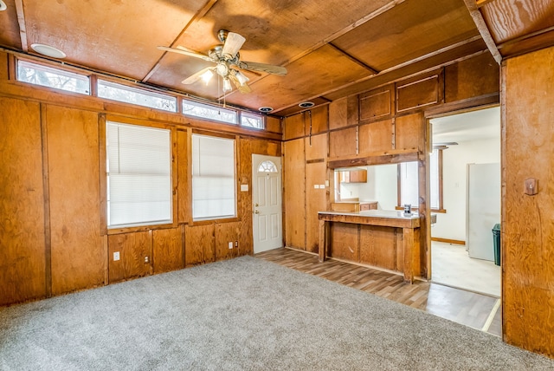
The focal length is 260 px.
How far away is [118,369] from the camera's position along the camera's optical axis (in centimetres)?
200

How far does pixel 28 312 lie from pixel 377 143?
5.30 m

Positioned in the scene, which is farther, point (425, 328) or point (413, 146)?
point (413, 146)

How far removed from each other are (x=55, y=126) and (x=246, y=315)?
351 cm

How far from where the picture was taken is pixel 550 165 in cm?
209

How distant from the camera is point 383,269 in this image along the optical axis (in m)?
4.35

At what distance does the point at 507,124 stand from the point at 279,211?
14.6 feet

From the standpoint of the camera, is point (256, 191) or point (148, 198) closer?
point (148, 198)

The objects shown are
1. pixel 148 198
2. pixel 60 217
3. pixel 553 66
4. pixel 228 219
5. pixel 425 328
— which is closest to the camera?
pixel 553 66

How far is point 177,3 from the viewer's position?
2.35 m

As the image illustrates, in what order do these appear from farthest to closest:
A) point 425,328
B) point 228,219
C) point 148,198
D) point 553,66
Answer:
1. point 228,219
2. point 148,198
3. point 425,328
4. point 553,66

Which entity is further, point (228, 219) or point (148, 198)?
point (228, 219)

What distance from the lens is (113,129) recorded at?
3.90m

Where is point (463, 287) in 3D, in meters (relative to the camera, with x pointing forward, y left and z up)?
(3.59, -2.61, -1.43)

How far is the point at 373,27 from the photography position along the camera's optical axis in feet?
8.96

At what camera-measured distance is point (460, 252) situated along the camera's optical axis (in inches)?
215

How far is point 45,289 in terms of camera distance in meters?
3.36

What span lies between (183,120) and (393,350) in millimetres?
4421

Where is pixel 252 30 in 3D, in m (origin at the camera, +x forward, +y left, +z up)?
(2.77, 0.27, 1.67)

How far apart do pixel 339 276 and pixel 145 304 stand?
2763mm

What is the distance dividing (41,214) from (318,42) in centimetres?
412

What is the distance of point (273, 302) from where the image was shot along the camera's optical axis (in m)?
3.15

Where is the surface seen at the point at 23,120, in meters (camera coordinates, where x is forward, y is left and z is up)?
(3.25, 3.21, 0.82)
